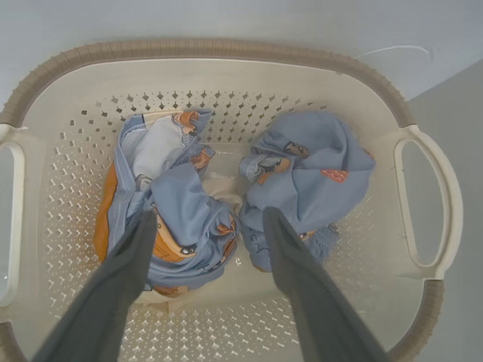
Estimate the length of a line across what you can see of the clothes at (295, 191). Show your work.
Physical size ≈ 10.0 cm
Endpoints: (243, 158), (338, 219)
Size in the image = √((338 − 243)² + (219 − 158)²) = 113 px
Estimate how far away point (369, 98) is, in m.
0.204
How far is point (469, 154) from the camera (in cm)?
34.5
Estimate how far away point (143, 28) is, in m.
0.168
